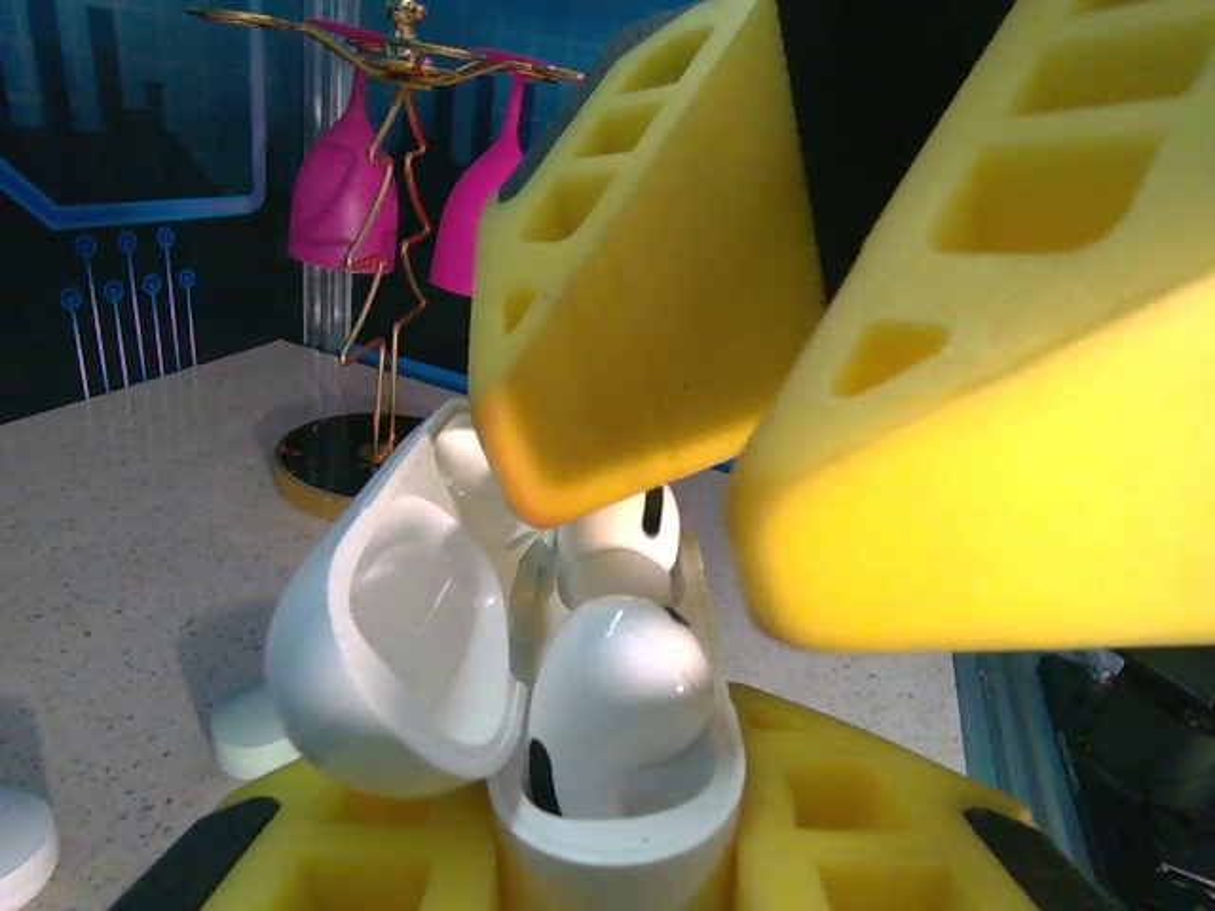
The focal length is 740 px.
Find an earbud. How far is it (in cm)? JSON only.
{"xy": [621, 693], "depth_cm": 5.8}
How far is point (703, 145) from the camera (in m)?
0.08
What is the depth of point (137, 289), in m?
0.63
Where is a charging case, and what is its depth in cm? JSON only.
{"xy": [414, 621], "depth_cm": 5.9}
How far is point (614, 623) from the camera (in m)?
0.06
